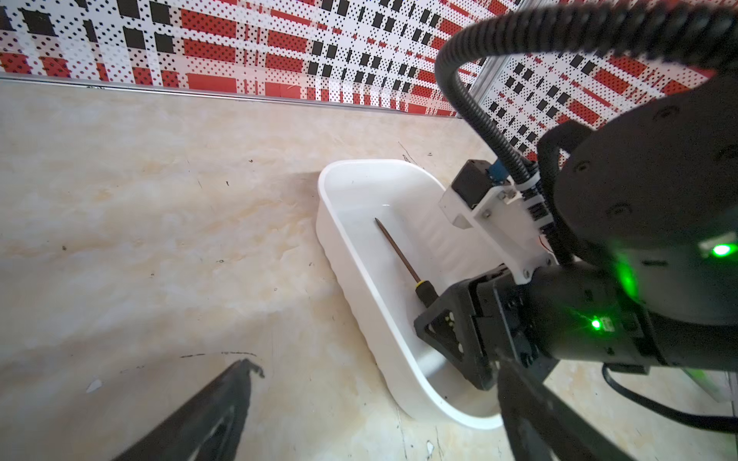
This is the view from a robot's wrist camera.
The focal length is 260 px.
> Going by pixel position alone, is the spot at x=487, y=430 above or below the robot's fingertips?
In the picture, the spot at x=487, y=430 is below the robot's fingertips.
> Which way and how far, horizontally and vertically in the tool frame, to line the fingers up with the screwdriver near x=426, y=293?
It's 5.9 cm to the right and 9.0 cm down in the gripper's frame.
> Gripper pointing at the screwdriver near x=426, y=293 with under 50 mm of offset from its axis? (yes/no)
No
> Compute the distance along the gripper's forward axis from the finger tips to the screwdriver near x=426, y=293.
I'd say 15.0 cm.
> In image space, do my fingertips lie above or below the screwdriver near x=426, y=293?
In the image, the fingertips are below the screwdriver near x=426, y=293.
